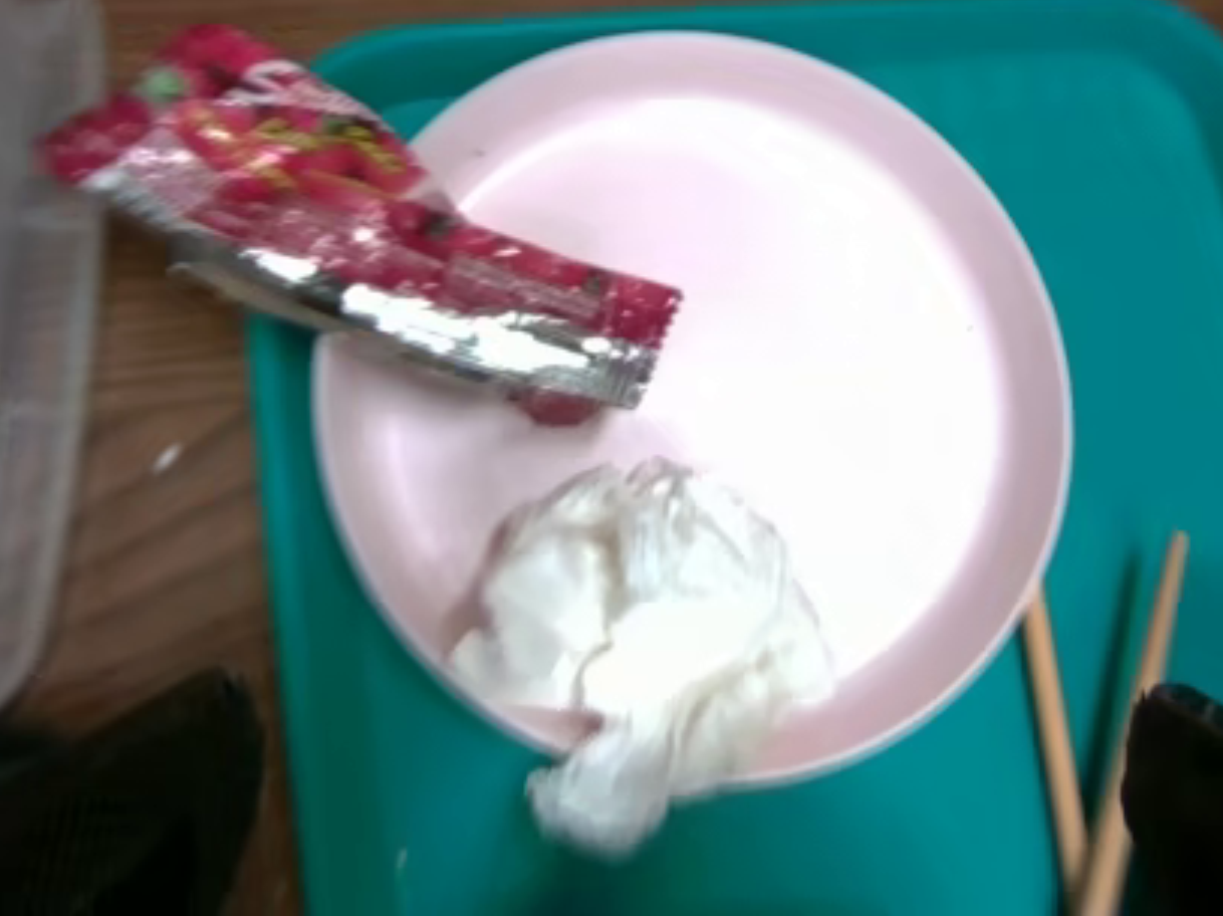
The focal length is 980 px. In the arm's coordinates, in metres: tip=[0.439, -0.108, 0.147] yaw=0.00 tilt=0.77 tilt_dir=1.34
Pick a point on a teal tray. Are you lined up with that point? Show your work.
Teal tray: at (1094, 100)
Spot straight below the gripper: (570, 689)
Offset right in the image ≈ 0.161 m
Offset up in the image ≈ 0.179 m
Image right, in the arm's axes = (cos(yaw), sin(yaw)) = (cos(0.00), sin(0.00)) = (1.000, 0.000)
Image up, in the arm's axes = (-sin(yaw), cos(yaw)) = (0.000, 1.000)
Move = offset right × image right + offset up × image up = 0.161 × (1.000, 0.000) + 0.179 × (0.000, 1.000) = (0.161, 0.179) m
Target = tip + move = (0.439, -0.108) + (0.161, 0.179) = (0.600, 0.071) m
Length of the move = √(0.161² + 0.179²) = 0.241 m
Lined up (within 0.02 m)? 0.241 ≥ 0.02, so no
